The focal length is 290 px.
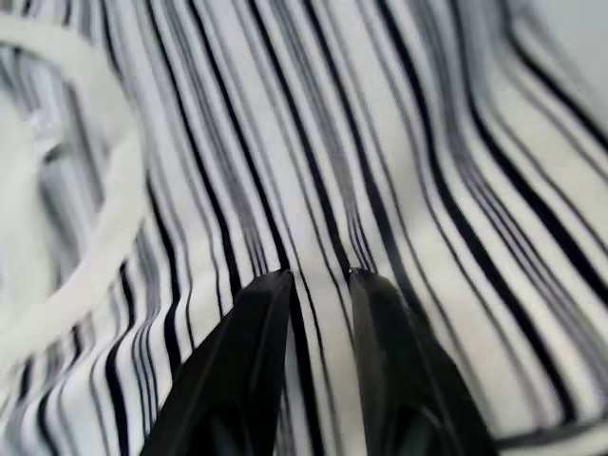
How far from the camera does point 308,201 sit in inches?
4.09

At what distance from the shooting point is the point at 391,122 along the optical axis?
0.318ft

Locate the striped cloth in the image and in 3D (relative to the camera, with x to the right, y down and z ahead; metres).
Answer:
(427,237), at (0.038, -0.003, 0.092)

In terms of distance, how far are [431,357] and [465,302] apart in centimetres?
3.2

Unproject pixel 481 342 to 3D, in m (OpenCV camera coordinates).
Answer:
(0.048, 0.027, 0.082)

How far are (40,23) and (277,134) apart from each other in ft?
0.42

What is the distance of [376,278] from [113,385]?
0.11 meters

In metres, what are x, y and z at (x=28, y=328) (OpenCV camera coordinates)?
(-0.118, 0.033, 0.119)

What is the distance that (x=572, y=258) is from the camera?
3.11 inches

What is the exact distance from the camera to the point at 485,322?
83 mm

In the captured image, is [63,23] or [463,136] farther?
[63,23]

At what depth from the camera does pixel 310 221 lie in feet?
0.34

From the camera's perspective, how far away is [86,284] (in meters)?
0.12

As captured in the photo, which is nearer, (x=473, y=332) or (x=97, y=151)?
(x=473, y=332)

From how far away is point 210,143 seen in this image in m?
0.11

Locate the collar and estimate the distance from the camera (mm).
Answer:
(105, 218), 117 mm

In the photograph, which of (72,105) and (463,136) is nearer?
(463,136)

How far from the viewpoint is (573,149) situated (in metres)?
0.08

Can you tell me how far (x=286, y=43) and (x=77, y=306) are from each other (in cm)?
13.2
